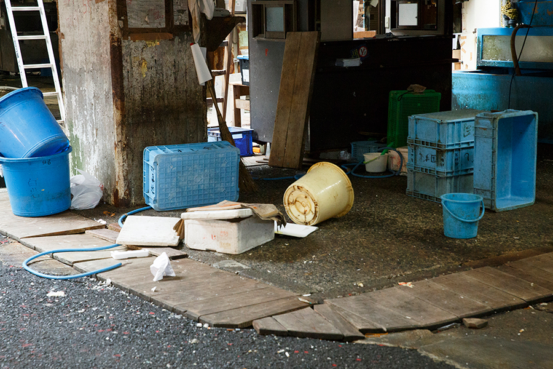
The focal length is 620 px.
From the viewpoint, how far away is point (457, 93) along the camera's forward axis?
33.1 ft

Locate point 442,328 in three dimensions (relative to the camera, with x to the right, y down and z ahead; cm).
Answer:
(91, 79, 340)

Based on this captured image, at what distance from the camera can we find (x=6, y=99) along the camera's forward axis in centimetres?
547

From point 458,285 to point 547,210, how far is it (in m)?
2.17

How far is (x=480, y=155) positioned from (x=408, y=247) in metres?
1.40

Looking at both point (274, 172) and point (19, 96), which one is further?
point (274, 172)

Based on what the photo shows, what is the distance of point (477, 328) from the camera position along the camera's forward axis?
133 inches

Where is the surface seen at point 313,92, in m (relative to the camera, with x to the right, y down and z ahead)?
(0.45, -1.12, 7.57)

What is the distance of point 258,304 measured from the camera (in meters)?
3.61

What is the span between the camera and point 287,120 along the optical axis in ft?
24.9

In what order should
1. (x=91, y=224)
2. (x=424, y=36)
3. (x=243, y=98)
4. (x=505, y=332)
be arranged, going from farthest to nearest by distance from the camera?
1. (x=243, y=98)
2. (x=424, y=36)
3. (x=91, y=224)
4. (x=505, y=332)

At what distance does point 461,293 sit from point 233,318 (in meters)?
1.41

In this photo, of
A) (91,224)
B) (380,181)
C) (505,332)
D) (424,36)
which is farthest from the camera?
(424,36)

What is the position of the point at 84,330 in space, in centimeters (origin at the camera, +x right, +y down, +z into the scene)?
(-104, 79, 337)

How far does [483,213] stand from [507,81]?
487cm

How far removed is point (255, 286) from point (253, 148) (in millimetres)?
5381

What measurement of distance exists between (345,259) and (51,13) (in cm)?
1486

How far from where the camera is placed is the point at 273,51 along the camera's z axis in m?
7.93

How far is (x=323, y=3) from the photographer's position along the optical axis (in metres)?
7.47

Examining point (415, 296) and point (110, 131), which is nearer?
point (415, 296)

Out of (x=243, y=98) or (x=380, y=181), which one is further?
(x=243, y=98)

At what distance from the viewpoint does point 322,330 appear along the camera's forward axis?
10.7 ft

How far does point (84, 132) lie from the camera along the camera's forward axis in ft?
20.6
